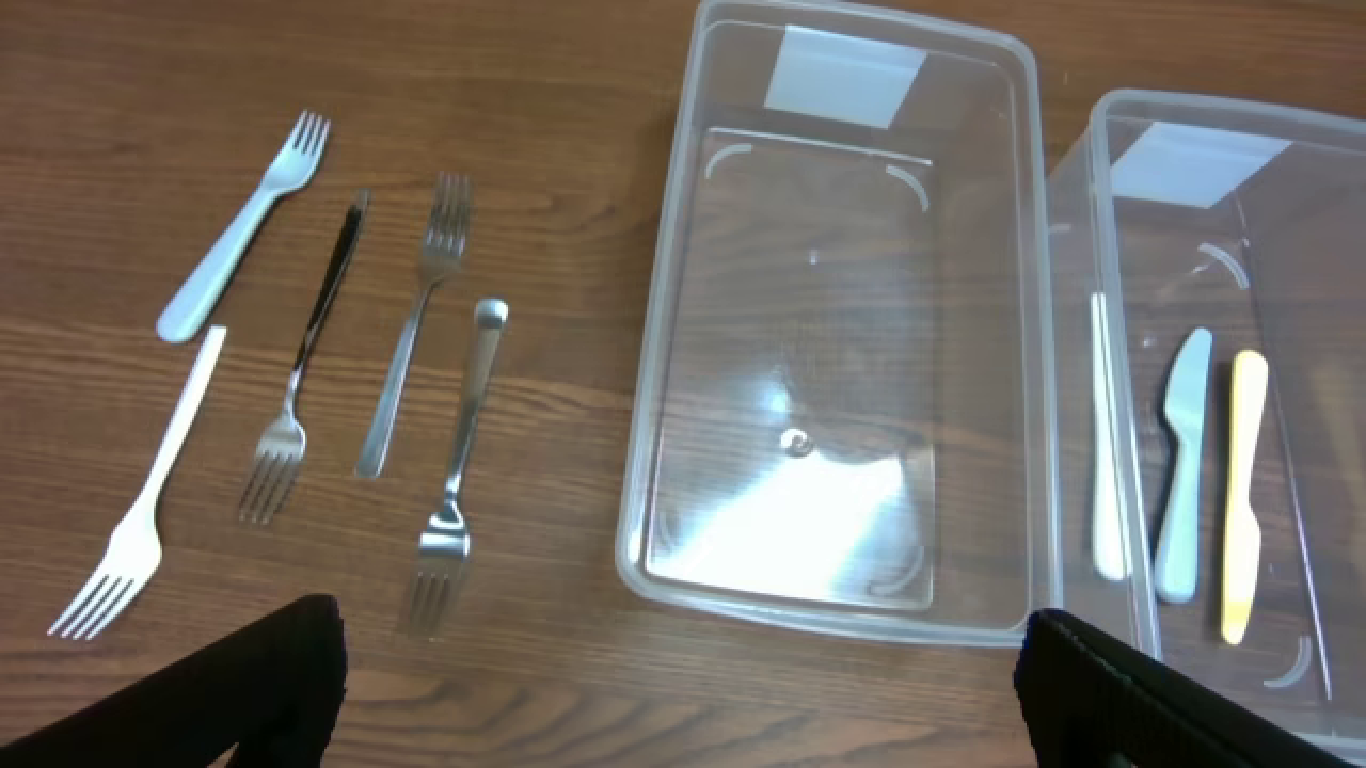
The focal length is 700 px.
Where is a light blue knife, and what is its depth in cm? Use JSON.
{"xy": [1183, 408], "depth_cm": 40.8}
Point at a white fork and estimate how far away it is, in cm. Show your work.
Location: (291, 169)
Endpoints: (169, 340), (324, 120)
Apparent size = sqrt((324 - 169)^2 + (340 - 120)^2) = 269 px
Real size ≈ 16.2 cm
Distance from the camera = focal length * real size / apparent size = 700 * 16.2 / 269 = 42.2 cm
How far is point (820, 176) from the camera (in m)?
0.452
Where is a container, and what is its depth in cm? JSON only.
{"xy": [1206, 188], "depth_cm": 42.7}
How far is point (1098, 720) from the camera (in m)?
0.078
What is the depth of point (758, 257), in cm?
43.0
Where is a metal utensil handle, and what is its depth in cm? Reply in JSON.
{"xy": [491, 312], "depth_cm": 40.4}
